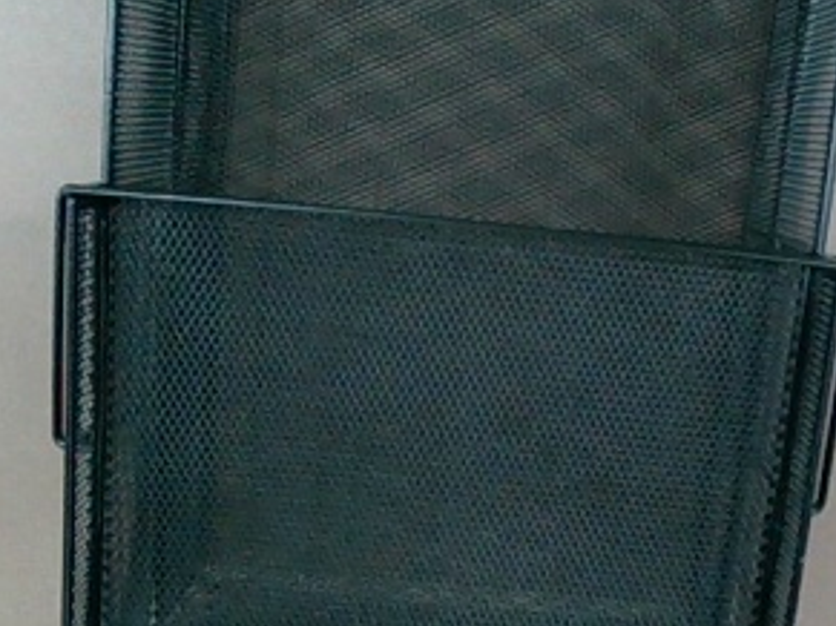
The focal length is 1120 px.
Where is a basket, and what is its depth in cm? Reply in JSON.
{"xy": [443, 501], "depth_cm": 51.2}
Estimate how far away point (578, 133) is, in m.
0.495
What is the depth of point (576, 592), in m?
0.525
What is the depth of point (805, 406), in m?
0.379
